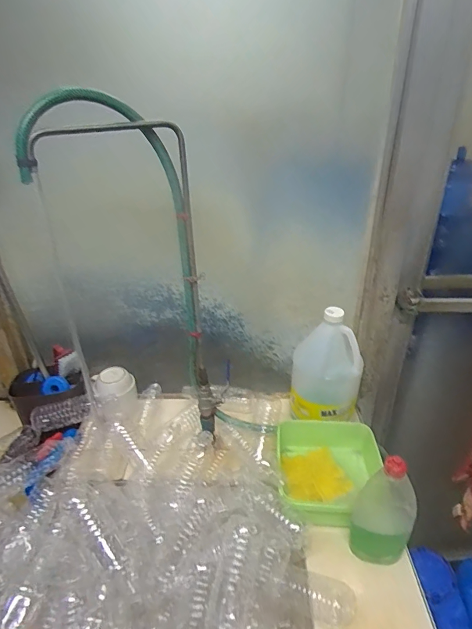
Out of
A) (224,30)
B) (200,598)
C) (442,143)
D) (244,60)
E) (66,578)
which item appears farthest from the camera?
(244,60)

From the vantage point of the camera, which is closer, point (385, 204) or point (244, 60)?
point (385, 204)

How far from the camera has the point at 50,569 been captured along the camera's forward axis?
2.107 feet

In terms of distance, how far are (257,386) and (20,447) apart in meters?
0.557

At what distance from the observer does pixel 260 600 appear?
61.0 centimetres

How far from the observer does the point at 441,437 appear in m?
1.144

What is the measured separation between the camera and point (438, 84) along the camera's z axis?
0.672 m

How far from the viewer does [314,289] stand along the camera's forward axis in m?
0.920

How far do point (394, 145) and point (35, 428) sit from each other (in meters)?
0.930

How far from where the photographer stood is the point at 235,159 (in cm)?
104.1

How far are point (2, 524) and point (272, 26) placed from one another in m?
1.186

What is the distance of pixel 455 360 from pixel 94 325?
0.918 metres

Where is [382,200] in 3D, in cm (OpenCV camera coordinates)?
(28.3, -22.0, 78.3)

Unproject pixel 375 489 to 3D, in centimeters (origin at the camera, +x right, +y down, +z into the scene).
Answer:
(21.5, 26.9, 62.5)

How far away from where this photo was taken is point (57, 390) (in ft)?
3.039

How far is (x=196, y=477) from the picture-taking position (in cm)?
78.1

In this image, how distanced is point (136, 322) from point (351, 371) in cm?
49.8

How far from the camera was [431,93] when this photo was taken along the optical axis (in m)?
0.677

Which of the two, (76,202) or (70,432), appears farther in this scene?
(70,432)

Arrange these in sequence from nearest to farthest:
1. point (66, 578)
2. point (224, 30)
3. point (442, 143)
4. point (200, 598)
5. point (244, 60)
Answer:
point (200, 598)
point (66, 578)
point (442, 143)
point (224, 30)
point (244, 60)

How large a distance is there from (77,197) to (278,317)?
0.486m

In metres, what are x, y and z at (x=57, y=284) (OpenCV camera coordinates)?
(-0.397, -0.067, 0.902)

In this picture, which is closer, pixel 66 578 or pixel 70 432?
pixel 66 578
